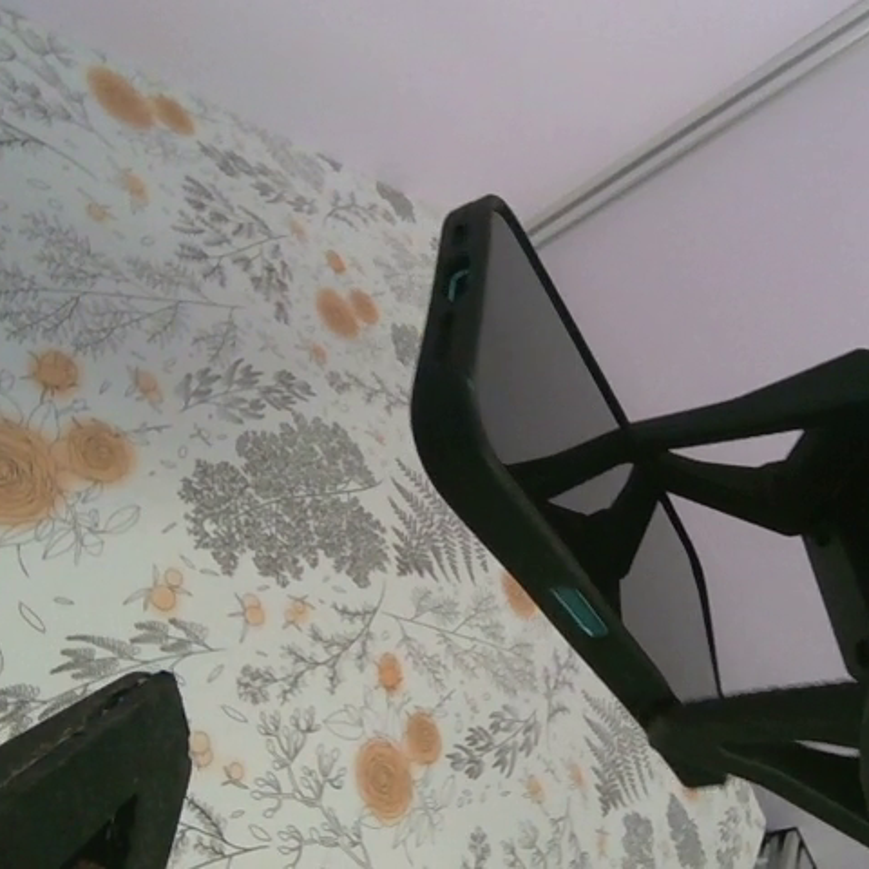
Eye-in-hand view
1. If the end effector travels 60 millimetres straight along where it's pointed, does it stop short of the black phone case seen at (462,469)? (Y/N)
N.
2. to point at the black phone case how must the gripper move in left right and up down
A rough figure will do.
Shift it 10 millimetres to the left and 16 millimetres up.
